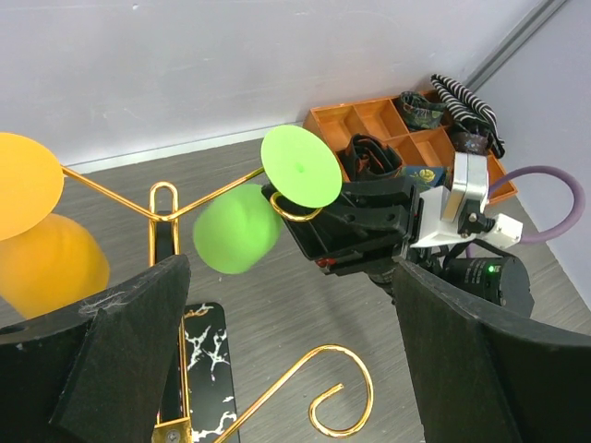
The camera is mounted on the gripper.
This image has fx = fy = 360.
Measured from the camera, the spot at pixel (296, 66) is 54.1 centimetres away.
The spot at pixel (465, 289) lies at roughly 29.0 centimetres from the camera.
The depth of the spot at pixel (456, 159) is 26.9 centimetres.
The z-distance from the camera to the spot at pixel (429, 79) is 74.2 centimetres.
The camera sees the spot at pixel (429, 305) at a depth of 11.0 centimetres.
